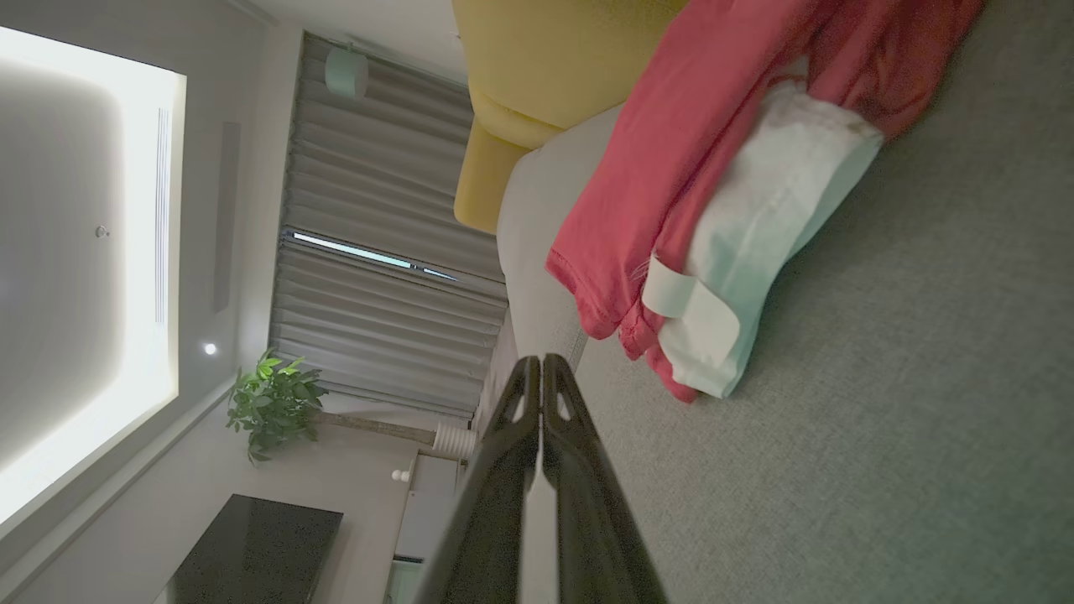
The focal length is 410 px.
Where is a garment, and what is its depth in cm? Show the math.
Location: (739, 194)
Opposite edges: (670, 360), (826, 103)
Apparent size = sqrt((826 - 670)^2 + (360 - 103)^2) = 301 px
Physical size ≈ 11.7 cm
Distance from the camera = focal length * physical size / apparent size = 410 * 11.7 / 301 = 15.9 cm
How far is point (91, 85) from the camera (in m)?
1.876
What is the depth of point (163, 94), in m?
2.254
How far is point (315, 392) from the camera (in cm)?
317.2
